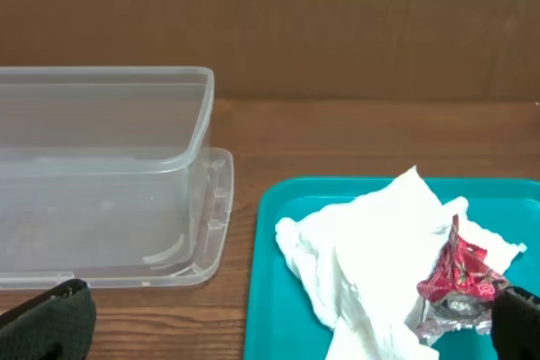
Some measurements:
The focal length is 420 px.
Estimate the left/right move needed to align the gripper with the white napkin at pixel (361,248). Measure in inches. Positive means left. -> -1.9
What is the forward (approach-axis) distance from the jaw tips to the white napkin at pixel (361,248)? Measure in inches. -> 7.1
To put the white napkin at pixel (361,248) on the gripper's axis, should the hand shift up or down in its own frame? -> down
